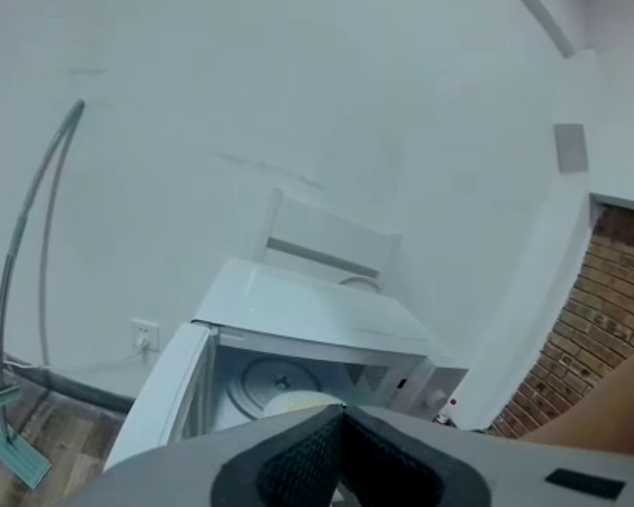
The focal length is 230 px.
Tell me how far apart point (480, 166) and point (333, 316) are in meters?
0.684

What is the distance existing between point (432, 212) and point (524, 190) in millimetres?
473

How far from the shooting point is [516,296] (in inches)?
30.80

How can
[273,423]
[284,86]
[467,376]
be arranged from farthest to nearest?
[467,376] → [284,86] → [273,423]

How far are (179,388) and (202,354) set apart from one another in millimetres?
63

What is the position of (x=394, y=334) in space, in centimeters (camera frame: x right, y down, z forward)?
(13.5, 14.0, 37.1)

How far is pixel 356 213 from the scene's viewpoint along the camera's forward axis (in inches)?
23.50

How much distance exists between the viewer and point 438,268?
2.255 ft

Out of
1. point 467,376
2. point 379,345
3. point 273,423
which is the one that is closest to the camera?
point 273,423

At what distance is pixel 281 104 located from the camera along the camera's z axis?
20.01 inches

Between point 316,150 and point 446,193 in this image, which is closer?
point 316,150

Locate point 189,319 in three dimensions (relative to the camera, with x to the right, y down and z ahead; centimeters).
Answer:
(-34.8, 16.7, 56.9)

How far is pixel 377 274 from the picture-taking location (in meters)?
0.617

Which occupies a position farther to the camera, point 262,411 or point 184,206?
point 184,206

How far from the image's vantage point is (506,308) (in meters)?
0.807

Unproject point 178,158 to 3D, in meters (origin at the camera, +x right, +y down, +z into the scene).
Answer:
(-0.317, -0.225, 0.492)

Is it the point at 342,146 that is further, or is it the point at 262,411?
the point at 342,146

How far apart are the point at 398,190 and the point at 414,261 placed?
0.215 meters

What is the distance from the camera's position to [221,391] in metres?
0.371

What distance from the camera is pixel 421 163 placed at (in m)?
0.599

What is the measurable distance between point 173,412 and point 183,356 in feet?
0.205

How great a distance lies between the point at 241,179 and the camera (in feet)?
1.737

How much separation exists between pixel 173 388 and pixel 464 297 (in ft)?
2.920
